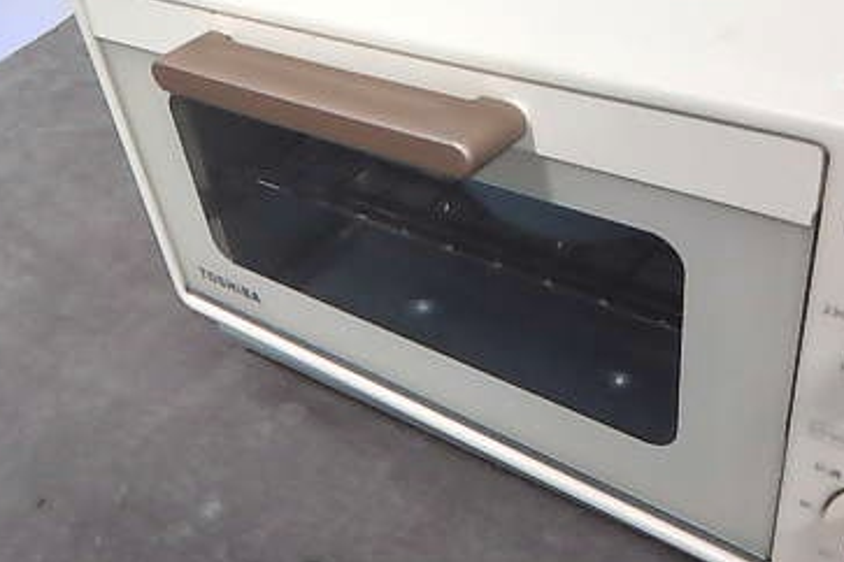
Quick check: width of the handle at x=442, y=135? Answer in a sentence.
Answer: I'd estimate 2.1cm.
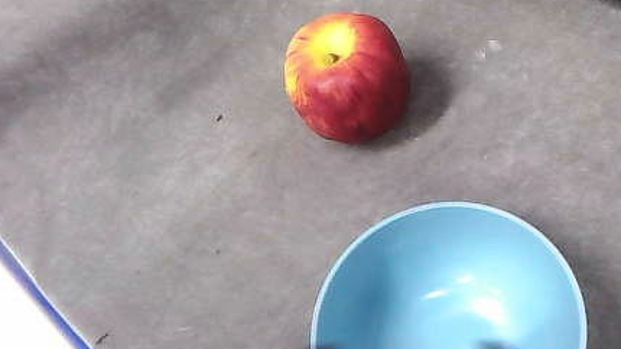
Quick check: width of the apple? Answer in a sentence.
Answer: I'd estimate 7.1cm.
